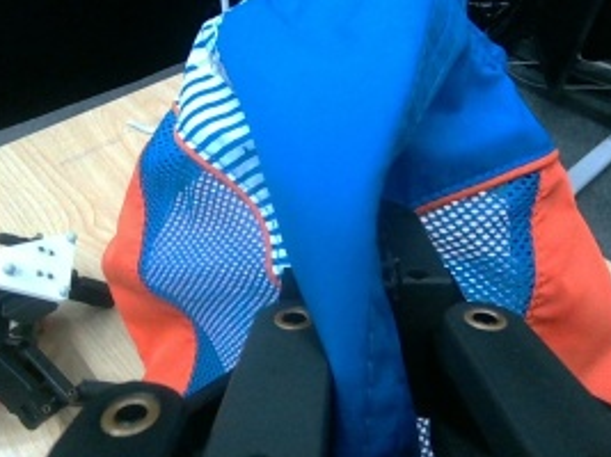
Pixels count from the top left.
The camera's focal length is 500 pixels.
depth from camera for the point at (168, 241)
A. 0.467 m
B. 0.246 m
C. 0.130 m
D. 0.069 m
C.
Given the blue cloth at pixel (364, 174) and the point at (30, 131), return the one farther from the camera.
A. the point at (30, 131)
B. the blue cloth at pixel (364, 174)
A.
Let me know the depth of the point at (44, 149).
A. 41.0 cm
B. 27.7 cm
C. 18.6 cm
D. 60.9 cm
D.
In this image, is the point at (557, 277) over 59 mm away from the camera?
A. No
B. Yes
B.
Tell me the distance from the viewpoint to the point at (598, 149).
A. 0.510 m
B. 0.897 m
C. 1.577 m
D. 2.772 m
C.
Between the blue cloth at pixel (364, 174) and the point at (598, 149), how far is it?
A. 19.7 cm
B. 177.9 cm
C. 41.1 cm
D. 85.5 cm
B.
